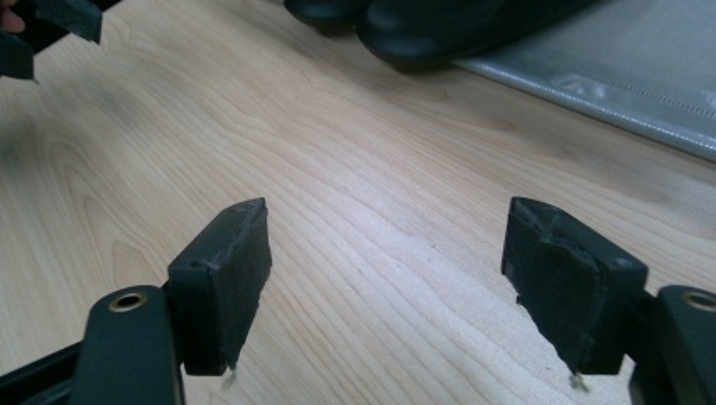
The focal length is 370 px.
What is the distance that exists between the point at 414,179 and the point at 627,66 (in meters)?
0.151

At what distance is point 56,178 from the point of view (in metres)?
0.291

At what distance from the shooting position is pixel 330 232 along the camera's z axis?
0.213 m

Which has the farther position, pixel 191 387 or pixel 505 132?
pixel 505 132

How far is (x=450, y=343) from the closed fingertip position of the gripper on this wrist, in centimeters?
8.9

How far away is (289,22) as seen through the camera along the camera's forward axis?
0.337 m

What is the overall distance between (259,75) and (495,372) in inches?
10.72

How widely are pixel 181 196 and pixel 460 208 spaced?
0.185m

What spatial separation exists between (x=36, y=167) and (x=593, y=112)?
0.415 m

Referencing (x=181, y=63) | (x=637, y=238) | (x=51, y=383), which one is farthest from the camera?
(x=181, y=63)

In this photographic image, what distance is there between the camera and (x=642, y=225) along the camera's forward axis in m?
0.179

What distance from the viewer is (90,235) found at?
0.824 feet

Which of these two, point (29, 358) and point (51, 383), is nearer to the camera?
point (51, 383)

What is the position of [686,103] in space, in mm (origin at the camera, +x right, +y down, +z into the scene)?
(184, -55, 203)

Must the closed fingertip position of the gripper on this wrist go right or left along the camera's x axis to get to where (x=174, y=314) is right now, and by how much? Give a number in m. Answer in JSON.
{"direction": "left", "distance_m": 0.042}

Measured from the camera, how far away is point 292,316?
0.192m

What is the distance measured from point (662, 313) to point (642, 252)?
0.138 metres

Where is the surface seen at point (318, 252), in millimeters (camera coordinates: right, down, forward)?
(-22, 28, 208)

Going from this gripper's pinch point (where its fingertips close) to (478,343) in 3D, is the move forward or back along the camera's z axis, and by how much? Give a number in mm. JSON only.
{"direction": "forward", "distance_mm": 55}

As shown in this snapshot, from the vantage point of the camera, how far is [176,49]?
1.160ft

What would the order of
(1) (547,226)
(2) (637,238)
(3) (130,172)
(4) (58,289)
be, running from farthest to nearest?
1. (3) (130,172)
2. (4) (58,289)
3. (2) (637,238)
4. (1) (547,226)

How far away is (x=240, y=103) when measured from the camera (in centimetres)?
29.0

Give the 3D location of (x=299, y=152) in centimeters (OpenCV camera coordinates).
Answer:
(-3.9, -3.4, 25.1)

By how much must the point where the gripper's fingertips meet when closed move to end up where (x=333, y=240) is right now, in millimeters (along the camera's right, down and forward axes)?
(-22, 15, 98)

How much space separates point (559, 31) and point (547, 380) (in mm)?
227

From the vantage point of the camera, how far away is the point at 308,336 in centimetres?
18.5

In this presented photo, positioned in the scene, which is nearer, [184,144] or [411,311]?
[411,311]
